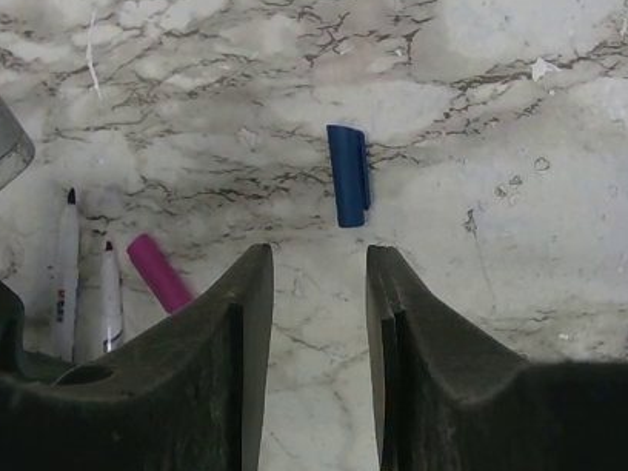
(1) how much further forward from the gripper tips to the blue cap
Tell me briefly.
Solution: 3 in in the pointing direction.
